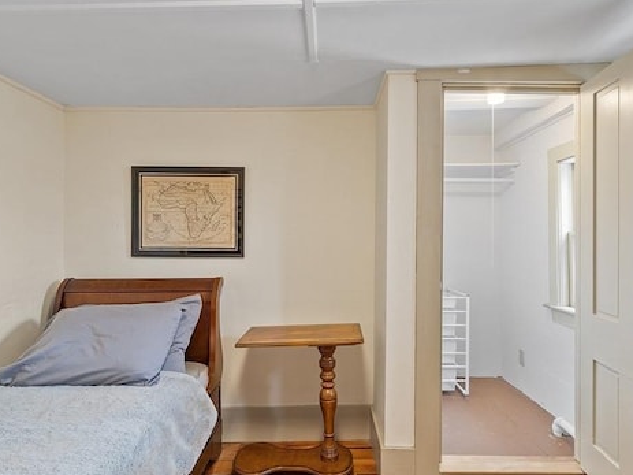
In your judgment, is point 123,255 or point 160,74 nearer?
point 160,74

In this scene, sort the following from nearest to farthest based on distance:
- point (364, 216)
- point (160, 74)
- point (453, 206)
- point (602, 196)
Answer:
1. point (602, 196)
2. point (160, 74)
3. point (364, 216)
4. point (453, 206)

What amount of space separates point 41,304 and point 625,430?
122 inches

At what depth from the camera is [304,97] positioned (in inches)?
96.8

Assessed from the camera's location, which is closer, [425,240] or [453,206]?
[425,240]

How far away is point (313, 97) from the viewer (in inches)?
96.7

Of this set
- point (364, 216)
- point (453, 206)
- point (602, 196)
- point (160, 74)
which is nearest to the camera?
point (602, 196)

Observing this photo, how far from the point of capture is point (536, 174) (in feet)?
9.91

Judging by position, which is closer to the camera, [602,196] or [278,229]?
[602,196]

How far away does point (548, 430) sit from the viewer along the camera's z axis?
2.52 m

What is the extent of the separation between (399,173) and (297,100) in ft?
2.88

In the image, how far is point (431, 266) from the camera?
202cm

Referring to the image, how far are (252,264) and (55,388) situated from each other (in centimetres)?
119

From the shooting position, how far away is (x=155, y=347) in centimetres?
201

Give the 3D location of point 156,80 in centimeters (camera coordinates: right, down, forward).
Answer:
(-85, -84, 223)

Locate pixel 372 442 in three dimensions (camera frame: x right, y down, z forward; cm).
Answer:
(34, 122, 237)

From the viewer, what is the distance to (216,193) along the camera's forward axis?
2.64 meters

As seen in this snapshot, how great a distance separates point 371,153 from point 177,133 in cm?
126

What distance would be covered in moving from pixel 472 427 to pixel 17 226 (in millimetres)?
2988

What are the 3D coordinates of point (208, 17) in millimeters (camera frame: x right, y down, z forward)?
(-413, -851, 1601)

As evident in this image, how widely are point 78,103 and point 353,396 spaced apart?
253 centimetres

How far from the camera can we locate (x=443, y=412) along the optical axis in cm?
286

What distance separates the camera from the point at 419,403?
6.59ft
